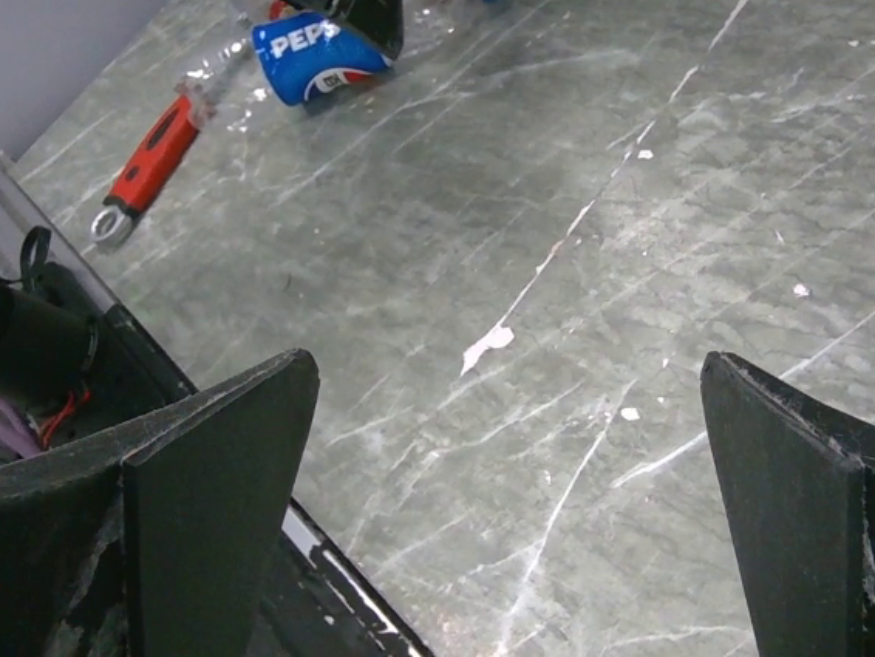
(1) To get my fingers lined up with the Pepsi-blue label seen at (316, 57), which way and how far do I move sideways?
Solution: Something like 13.8 centimeters left.
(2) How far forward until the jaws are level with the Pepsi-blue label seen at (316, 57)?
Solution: Roughly 31.1 centimeters ahead of the tips.
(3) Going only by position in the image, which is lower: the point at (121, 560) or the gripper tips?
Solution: The point at (121, 560) is lower in the image.
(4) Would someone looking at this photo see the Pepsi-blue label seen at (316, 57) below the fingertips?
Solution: No.
